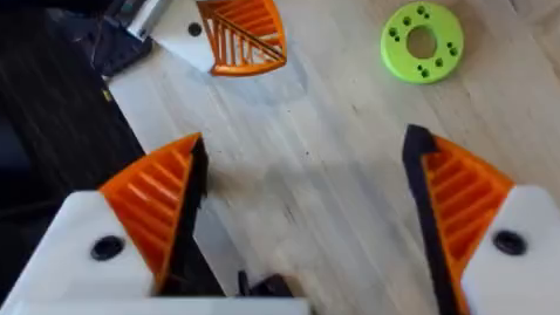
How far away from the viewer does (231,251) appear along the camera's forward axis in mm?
511

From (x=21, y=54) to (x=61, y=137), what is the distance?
0.30 m

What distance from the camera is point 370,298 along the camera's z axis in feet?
1.63

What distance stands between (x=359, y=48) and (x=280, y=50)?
0.19m

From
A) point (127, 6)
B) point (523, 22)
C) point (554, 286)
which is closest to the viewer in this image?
point (554, 286)

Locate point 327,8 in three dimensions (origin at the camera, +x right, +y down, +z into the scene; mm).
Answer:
(55, -171, 485)

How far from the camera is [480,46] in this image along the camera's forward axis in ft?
1.54

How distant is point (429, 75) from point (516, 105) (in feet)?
0.35

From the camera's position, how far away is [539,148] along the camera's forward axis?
18.52 inches

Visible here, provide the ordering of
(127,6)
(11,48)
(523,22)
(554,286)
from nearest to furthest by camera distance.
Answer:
(554,286) → (127,6) → (523,22) → (11,48)

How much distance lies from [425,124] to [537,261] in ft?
1.28

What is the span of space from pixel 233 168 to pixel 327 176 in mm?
110

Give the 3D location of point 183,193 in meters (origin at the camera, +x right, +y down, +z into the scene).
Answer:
(-0.032, 0.012, 0.144)

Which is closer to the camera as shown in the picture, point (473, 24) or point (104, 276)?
point (104, 276)

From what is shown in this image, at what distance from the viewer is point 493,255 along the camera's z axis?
11.0cm

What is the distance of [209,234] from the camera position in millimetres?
512

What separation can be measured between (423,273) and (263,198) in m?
0.20

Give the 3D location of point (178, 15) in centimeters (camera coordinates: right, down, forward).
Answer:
(-7.5, -10.6, 31.8)

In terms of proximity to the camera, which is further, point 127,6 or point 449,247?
point 127,6

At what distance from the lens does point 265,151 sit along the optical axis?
50.0 centimetres

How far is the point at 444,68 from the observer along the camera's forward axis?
18.00 inches

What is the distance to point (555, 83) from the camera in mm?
465
